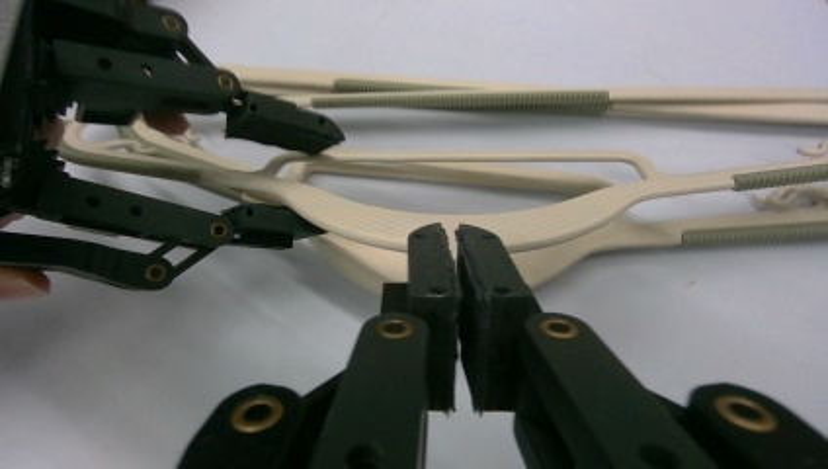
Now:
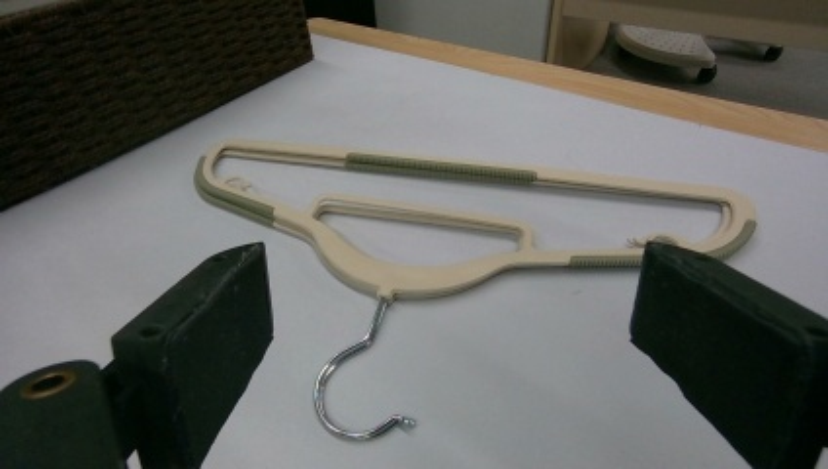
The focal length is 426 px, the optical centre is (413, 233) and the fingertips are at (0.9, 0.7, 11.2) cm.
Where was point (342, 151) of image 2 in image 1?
[327, 76]
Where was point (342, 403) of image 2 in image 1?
out of view
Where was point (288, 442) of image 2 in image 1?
out of view
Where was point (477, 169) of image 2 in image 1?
[524, 93]
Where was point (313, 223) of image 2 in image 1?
[298, 186]
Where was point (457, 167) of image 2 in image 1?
[495, 92]
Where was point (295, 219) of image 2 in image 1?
[269, 184]
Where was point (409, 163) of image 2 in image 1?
[424, 90]
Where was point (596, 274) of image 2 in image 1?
[714, 255]
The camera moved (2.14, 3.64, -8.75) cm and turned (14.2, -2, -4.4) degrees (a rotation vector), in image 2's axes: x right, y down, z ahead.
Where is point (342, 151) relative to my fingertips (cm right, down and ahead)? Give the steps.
In image 1: (327, 76)
Lens distortion: small
Corrected for the turn = (327, 76) rotated by (-14.2, 2, 4.4) degrees = (355, 183)
Shift in y = 183 - 151 = 32 px
Pixels from centre = 183 - 233 = -50 px
Depth = (focal length * move down - pixels from centre * move ahead) / shift = (426 * 3.64 - (-50) * (-8.75)) / 32 = (1550.64 - 437.5) / 32 = 1113.14 / 32 = 34.8 cm
Right of the camera = (x - centre x) * depth / focal length = (342 - 413) * 34.8 / 426 = -5.8 cm
Down from the camera = (y - centre y) * depth / focal length = (151 - 233) * 34.8 / 426 = -6.7 cm
From the fingertips = (right, down, depth) - fingertips = (-5.8, -6.7, 34.8) - (0.9, 0.7, 11.2) = (-6.7, -7.4, 23.6) cm
Between the fingers? no
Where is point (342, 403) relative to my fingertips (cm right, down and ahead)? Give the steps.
In image 1: out of view, so can't triangulate
Depth by eye ≈ 20.9 cm
Right of the camera = (x - centre x) * depth / focal length = (342 - 413) * 20.9 / 426 = -3.5 cm
Down from the camera = (y - centre y) * depth / focal length = (403 - 233) * 20.9 / 426 = 8.3 cm
From the fingertips = (right, down, depth) - fingertips = (-3.5, 8.3, 20.9) - (0.9, 0.7, 11.2) = (-4.4, 7.6, 9.7) cm
Between the fingers? no
